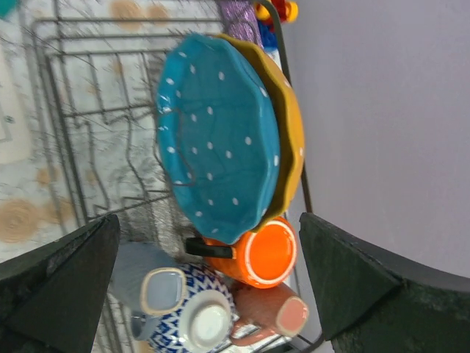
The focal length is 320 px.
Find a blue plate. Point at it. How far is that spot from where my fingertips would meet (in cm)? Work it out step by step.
Where the fingertips would meet: pixel (208, 219), depth ~ 14.9 cm
Blue plate: pixel (217, 125), depth ~ 30.0 cm
Ahead = object depth - fingertip depth = 30.0 - 14.9 = 15.1 cm
Right of the fingertips ~ 0.7 cm
Down from the fingertips ~ -7.0 cm
Distance = sqrt(ahead**2 + right**2 + down**2) = sqrt(15.1**2 + 0.7**2 + (-7.0)**2) = 16.7 cm
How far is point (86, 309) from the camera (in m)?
0.110
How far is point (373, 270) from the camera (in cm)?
8.1
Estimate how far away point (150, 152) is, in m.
0.392
